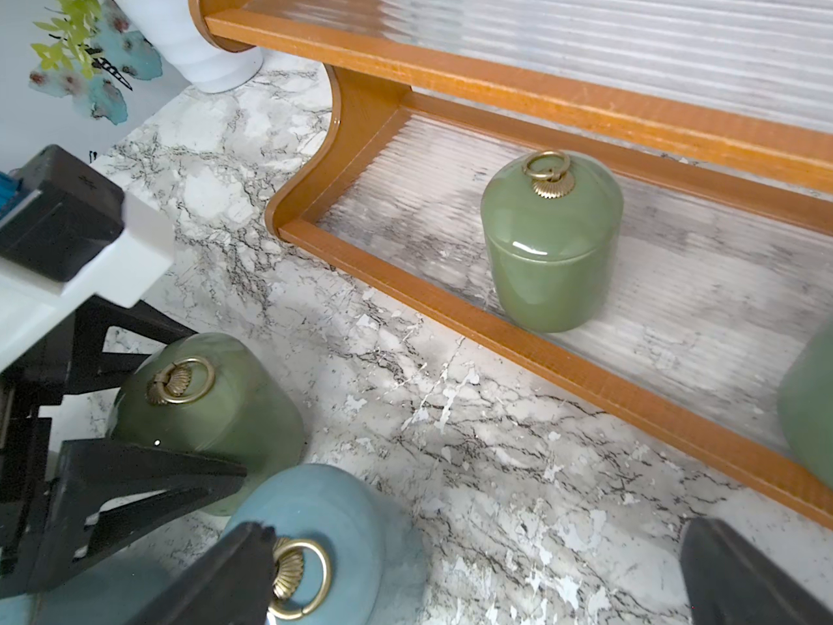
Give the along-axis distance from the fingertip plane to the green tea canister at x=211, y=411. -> About 4.1in.
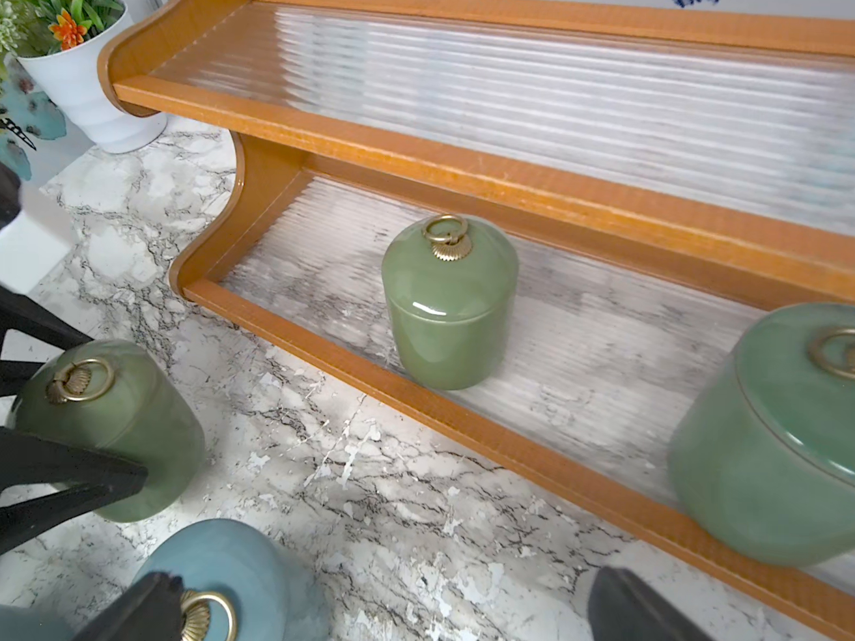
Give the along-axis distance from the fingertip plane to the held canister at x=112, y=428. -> About 4.4in.
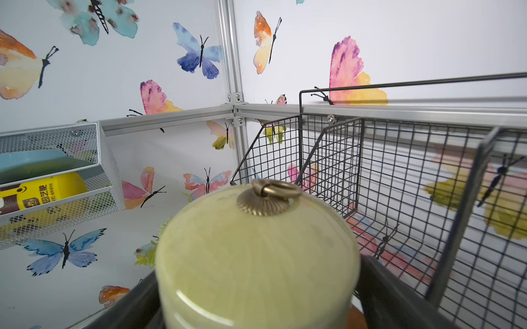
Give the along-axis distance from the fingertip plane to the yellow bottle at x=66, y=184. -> About 6.7in.
